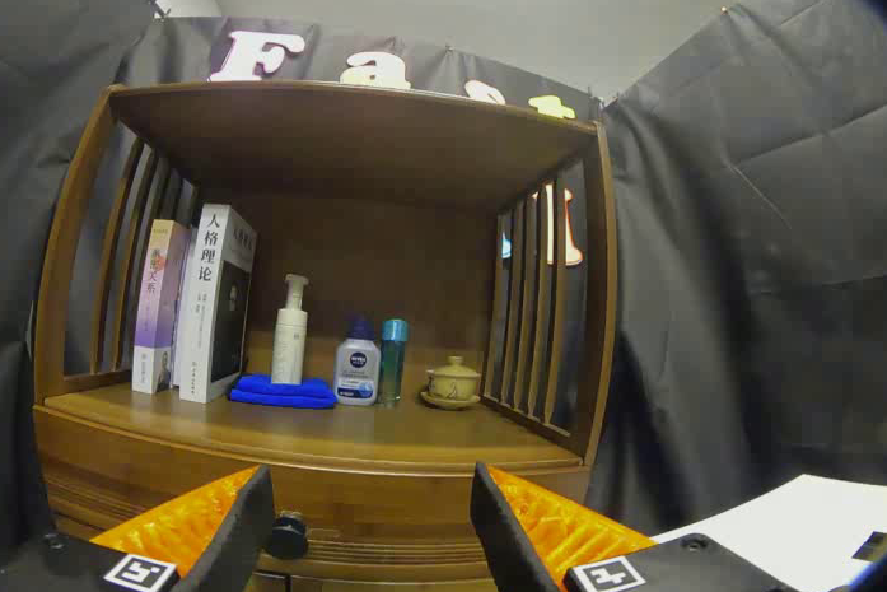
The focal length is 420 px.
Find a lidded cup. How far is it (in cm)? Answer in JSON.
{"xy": [452, 382], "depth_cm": 58.3}
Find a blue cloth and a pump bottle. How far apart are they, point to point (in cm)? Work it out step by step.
Blue cloth: at (283, 391), depth ≈ 50.6 cm
Pump bottle: at (290, 331), depth ≈ 56.9 cm
Difference across the image ≈ 8.3 cm
Depth difference = 56.9 - 50.6 = 6.3 cm
Straight-line distance = √(difference across the image² + depth difference²) = √(8.3² + 6.3²) = 10.4 cm
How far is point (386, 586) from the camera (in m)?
0.298
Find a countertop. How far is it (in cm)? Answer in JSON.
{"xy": [323, 437], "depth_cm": 38.2}
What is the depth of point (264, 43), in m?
1.147
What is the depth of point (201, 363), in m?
0.447
